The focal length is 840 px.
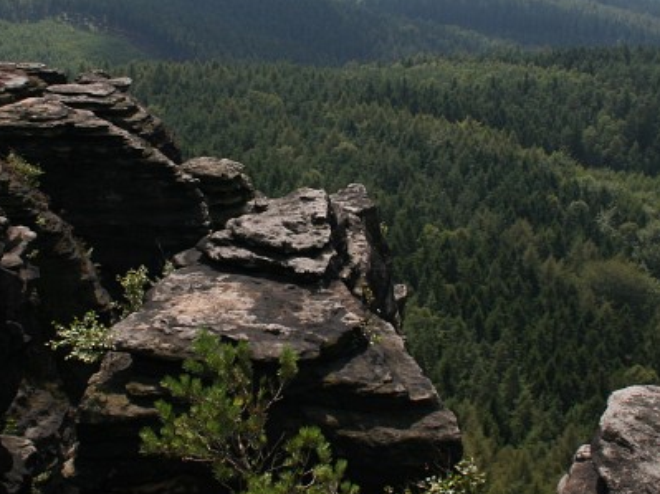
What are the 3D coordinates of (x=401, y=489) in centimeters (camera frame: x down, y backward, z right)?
(810, -2927, 237)

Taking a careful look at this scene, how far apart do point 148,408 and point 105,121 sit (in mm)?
21260

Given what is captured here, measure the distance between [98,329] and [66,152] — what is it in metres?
12.8

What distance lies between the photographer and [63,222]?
43316 mm

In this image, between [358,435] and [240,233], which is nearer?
[358,435]

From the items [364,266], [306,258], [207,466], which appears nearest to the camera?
[207,466]

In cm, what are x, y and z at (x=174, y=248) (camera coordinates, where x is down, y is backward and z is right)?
(2, -4681, -868)

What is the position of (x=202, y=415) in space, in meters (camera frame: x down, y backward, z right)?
(3.71, -19.10, -2.85)

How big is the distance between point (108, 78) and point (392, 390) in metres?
32.9

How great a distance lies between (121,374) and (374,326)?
9.77 metres

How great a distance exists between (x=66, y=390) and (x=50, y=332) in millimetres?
3533

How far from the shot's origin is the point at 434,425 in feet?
96.9

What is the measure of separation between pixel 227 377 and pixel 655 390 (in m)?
9.74

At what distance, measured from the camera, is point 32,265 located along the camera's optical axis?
120ft

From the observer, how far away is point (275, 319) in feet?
103

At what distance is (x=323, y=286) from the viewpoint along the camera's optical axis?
3460cm

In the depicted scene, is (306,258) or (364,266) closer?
(306,258)

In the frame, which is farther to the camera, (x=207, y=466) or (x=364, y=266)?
(x=364, y=266)

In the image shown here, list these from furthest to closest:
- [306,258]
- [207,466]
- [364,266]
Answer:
1. [364,266]
2. [306,258]
3. [207,466]

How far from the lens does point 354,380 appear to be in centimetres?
2985

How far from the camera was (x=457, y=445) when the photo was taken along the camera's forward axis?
2986 cm

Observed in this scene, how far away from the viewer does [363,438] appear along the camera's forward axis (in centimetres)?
2933

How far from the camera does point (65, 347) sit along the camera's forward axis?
130 ft
